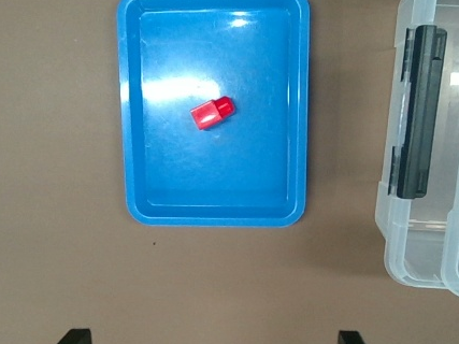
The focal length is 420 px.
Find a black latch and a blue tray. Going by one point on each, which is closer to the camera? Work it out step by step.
Black latch: pixel (425, 42), depth: about 41.9 cm
Blue tray: pixel (196, 45), depth: about 60.0 cm
Compare the depths: 41.9 < 60.0
Answer: black latch
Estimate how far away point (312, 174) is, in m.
0.63
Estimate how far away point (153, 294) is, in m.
0.68
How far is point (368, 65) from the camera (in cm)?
59.2
